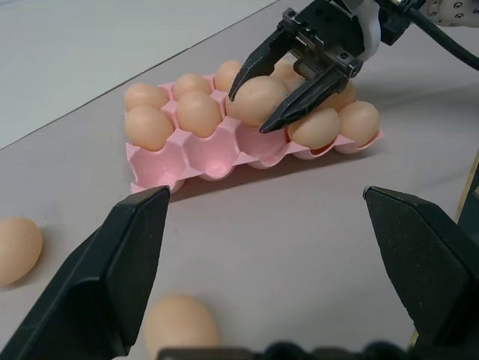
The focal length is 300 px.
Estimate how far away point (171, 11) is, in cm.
50.4
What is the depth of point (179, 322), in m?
0.156
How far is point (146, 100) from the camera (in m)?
0.276
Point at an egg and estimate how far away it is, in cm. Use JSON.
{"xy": [20, 236], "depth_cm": 19.4}
